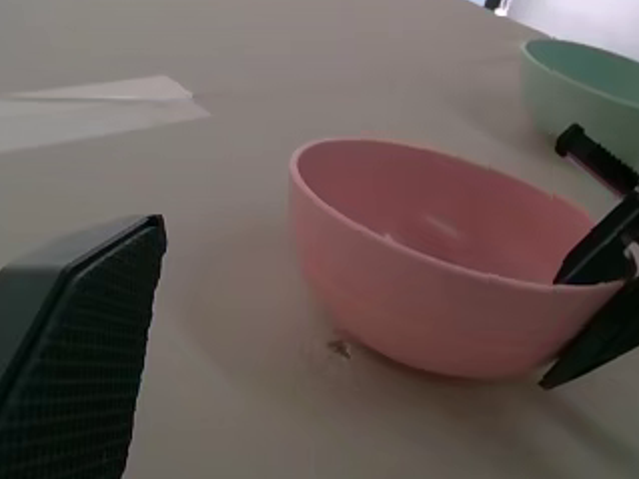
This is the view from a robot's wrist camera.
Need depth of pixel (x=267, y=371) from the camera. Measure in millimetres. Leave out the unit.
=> 285
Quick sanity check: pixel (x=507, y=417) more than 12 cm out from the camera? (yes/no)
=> yes
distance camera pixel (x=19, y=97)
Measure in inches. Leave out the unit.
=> 17.0
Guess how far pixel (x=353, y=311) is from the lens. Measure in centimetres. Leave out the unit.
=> 28.4
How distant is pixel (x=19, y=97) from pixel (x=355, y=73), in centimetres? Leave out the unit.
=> 25.1
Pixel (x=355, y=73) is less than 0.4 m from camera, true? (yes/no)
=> no
